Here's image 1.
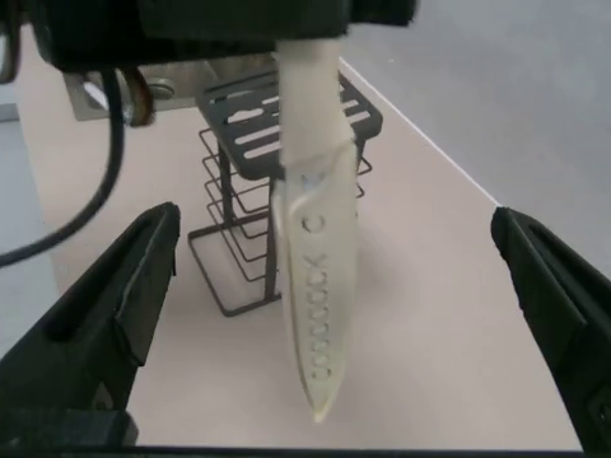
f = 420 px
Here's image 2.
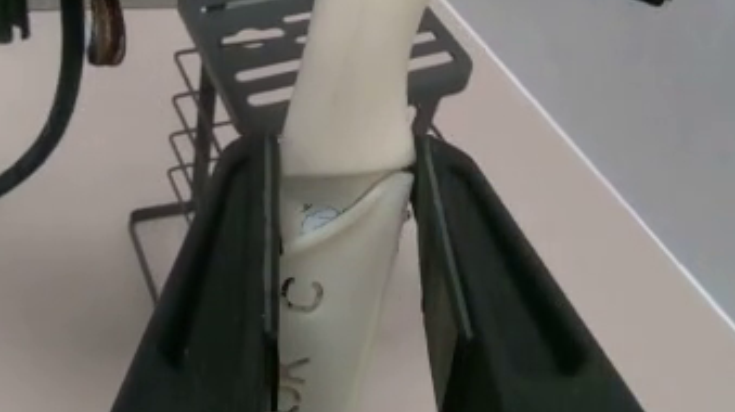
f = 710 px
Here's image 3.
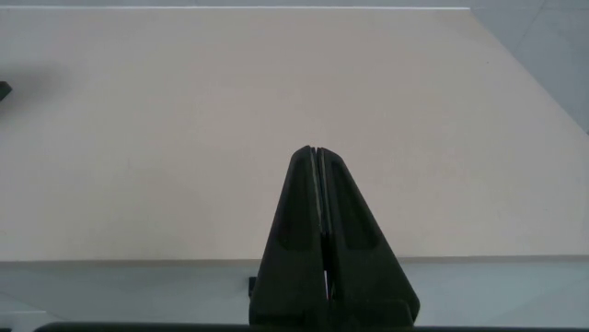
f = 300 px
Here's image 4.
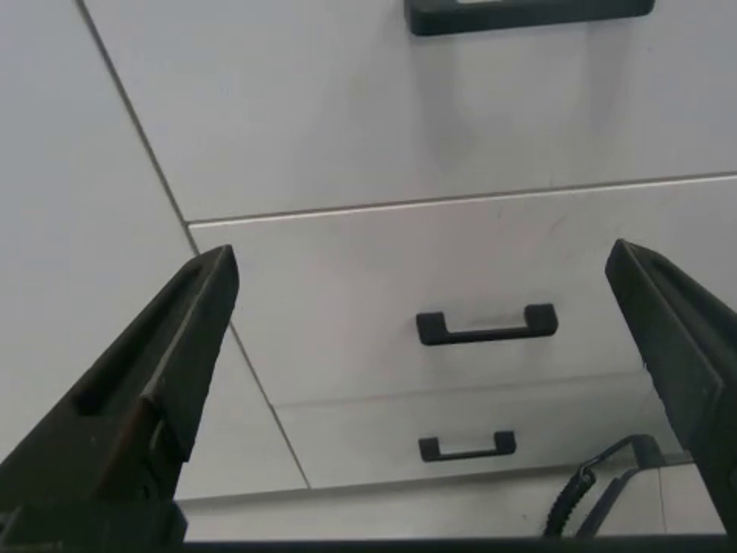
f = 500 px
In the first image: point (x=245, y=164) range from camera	30 centimeters
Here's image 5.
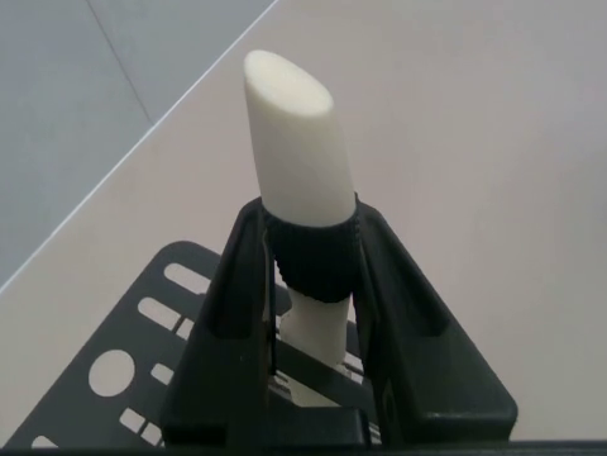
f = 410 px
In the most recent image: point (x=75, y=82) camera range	46 centimeters
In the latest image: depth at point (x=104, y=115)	51 centimeters
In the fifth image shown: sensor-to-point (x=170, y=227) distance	48 centimeters
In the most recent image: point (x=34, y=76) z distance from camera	42 centimeters
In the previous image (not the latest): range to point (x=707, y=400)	8 centimeters
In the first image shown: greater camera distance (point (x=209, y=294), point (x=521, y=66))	Point (x=521, y=66)
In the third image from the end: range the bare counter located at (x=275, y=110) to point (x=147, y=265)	26 centimeters
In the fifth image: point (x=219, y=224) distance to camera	47 centimeters
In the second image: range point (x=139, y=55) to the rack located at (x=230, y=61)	37 centimeters
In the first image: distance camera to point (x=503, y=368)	47 centimeters
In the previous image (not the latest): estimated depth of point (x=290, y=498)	70 centimeters
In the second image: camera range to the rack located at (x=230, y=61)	33 centimeters
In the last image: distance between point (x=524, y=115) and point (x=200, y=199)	40 centimeters
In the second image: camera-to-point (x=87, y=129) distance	57 centimeters
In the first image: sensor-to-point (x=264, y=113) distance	33 centimeters
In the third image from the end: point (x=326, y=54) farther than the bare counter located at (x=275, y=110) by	9 centimeters
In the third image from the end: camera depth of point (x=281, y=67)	51 centimeters
